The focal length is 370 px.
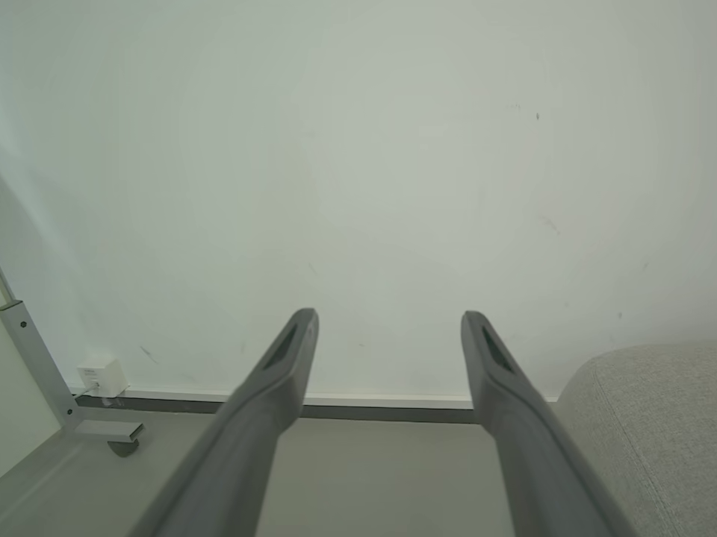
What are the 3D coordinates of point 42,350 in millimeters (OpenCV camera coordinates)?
(-655, 172, 792)

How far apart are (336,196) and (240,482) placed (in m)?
0.610

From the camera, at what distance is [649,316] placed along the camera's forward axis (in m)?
0.576

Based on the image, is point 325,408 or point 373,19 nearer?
point 373,19

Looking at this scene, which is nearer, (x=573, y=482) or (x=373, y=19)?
(x=573, y=482)

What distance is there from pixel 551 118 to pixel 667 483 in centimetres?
48.2

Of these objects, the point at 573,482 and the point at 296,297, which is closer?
the point at 573,482

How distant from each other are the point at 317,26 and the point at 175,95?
274 mm

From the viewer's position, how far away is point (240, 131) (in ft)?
2.159

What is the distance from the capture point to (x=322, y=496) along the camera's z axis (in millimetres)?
646

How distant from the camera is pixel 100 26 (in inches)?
25.81

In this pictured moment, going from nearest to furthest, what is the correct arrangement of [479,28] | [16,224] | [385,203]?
[479,28], [385,203], [16,224]

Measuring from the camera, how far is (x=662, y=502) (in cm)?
22.8

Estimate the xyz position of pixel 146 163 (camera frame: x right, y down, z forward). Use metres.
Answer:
(-0.390, -0.193, 0.727)

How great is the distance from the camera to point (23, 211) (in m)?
0.850

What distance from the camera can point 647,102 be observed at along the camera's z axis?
48.3 cm

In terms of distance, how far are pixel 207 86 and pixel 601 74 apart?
0.605 meters

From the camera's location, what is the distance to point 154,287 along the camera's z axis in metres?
0.828

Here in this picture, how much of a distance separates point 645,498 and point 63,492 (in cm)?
102.3

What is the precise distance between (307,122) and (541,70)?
1.181 ft

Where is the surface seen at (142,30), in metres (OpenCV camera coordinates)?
(-0.349, -0.385, 0.641)

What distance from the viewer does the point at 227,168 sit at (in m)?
0.689

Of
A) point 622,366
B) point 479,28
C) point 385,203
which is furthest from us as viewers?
point 385,203
